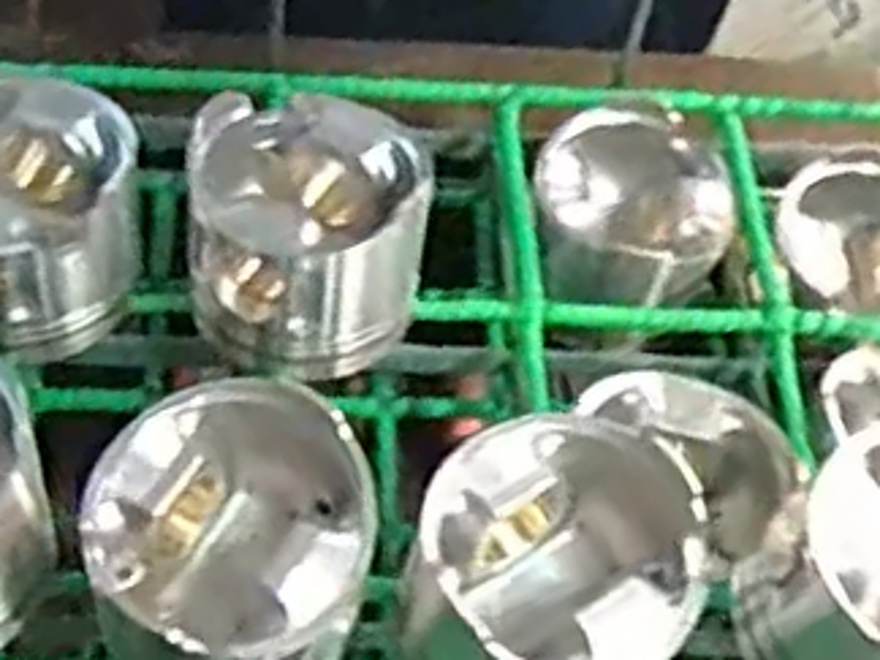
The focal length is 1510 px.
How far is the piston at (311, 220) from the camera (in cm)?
71.3
